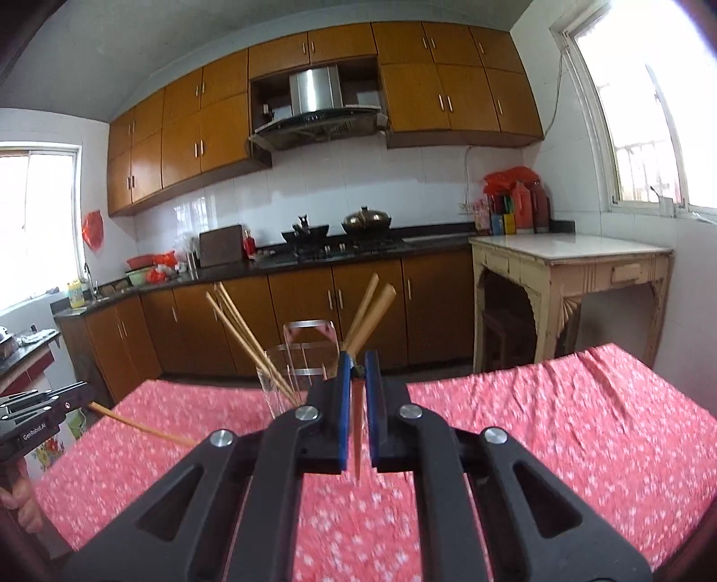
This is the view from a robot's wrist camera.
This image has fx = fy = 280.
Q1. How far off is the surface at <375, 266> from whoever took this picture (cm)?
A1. About 146.4 cm.

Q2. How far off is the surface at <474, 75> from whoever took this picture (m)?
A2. About 1.306 m.

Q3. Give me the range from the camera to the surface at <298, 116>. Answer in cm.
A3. About 136.7 cm.

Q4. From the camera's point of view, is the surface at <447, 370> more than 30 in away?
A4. Yes.

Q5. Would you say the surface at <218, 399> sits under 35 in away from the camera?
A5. Yes.

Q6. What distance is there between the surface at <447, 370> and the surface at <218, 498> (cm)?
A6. About 170.7 cm.

